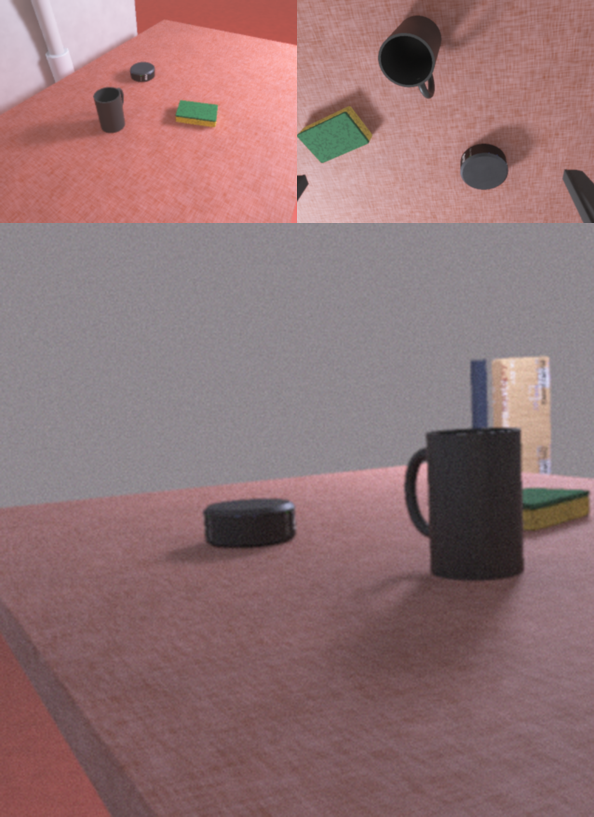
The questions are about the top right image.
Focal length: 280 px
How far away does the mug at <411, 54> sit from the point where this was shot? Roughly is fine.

In this image, the depth of the mug at <411, 54> is roughly 0.43 meters.

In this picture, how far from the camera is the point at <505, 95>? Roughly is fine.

The estimated depth of the point at <505, 95> from the camera is 0.45 meters.

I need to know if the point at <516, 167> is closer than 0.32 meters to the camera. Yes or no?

no

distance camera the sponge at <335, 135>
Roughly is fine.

The z-distance from the camera to the sponge at <335, 135> is 0.48 meters.

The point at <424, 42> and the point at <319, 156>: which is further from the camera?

Comparing the point at <319, 156> and the point at <424, 42>, the more distant object is the point at <319, 156>.

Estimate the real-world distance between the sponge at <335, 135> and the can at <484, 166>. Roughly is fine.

Measured point to point, the sponge at <335, 135> and the can at <484, 166> are 0.26 meters apart.

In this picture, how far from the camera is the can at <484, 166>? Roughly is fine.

The camera sees the can at <484, 166> at a depth of 0.49 meters.

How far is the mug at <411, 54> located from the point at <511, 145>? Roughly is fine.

The vector from the mug at <411, 54> to the point at <511, 145> has a length of 0.24 meters.

